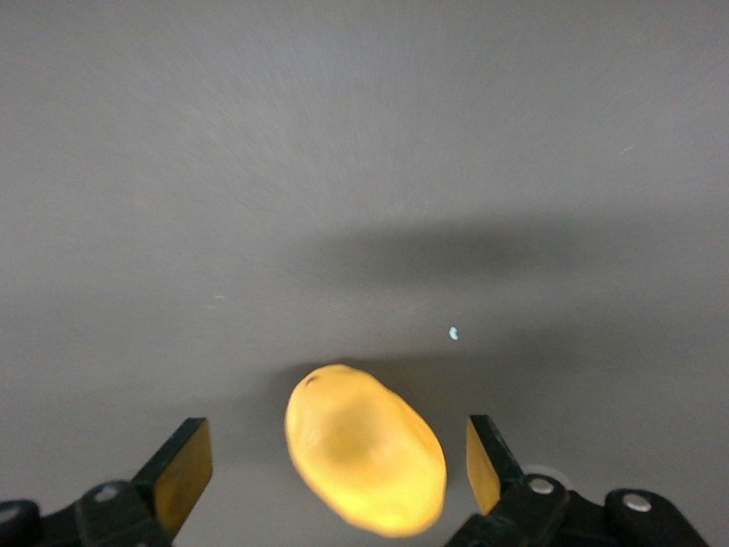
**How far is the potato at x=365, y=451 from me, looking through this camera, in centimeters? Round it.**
Roughly 19 cm

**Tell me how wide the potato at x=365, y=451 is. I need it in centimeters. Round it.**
Roughly 6 cm

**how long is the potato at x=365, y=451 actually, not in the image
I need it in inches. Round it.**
Roughly 4 in

